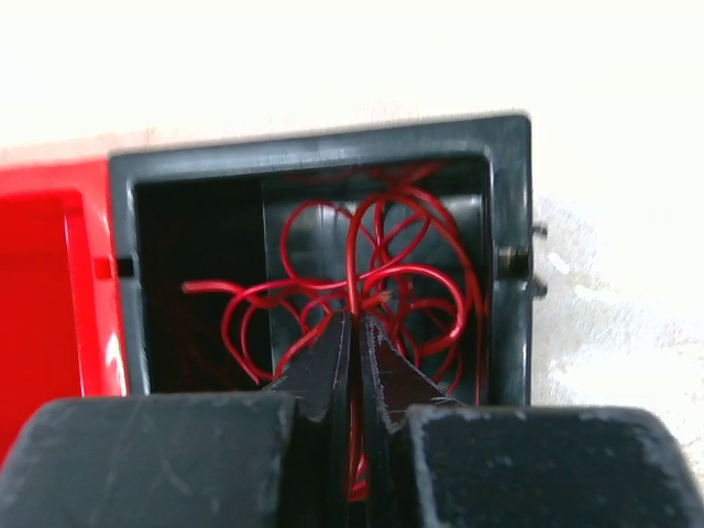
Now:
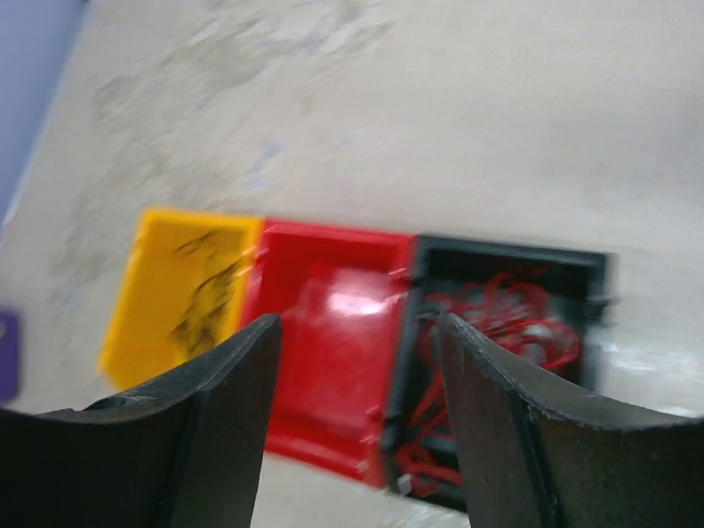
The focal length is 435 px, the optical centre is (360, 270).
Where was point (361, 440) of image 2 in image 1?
hidden
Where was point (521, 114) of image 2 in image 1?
out of view
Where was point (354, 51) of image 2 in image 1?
out of view
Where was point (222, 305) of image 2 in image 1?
out of view
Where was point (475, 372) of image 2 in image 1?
on the gripper
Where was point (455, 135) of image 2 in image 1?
out of view
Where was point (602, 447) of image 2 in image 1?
on the gripper
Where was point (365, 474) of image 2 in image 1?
out of view
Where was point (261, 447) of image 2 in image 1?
on the gripper
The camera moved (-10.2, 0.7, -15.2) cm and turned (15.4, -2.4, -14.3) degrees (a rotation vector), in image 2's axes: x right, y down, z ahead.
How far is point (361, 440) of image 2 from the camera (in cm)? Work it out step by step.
Match in image 1: hidden, so can't triangulate
Depth ≈ 34.6 cm
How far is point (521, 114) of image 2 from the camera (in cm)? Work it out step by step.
Match in image 1: out of view, so can't triangulate
Depth ≈ 37.1 cm
